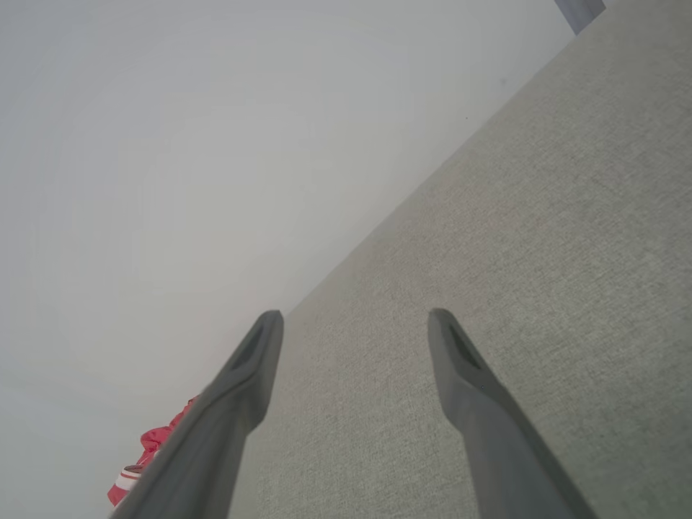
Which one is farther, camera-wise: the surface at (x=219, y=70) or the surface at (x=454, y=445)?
The surface at (x=219, y=70).
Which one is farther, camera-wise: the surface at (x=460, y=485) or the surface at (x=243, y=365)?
The surface at (x=460, y=485).
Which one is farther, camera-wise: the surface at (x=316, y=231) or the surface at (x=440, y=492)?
The surface at (x=316, y=231).
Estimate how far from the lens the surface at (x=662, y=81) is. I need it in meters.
About 0.210 meters.
